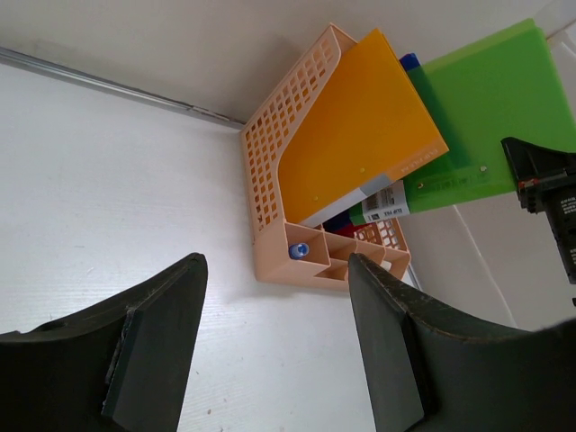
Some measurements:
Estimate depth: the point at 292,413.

48.9 cm.

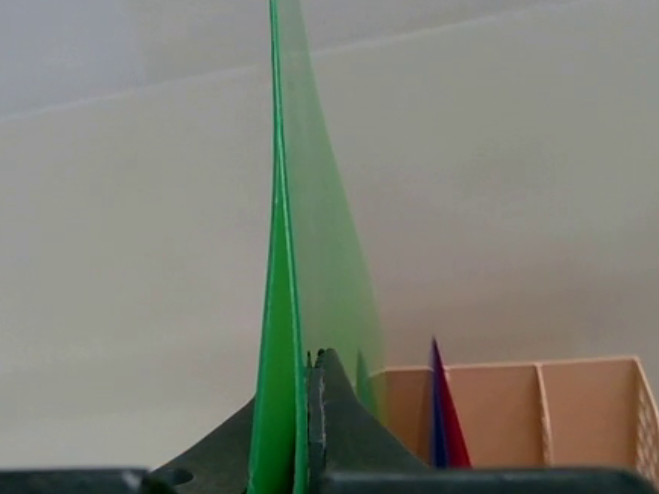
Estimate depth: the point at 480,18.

50.9 cm.

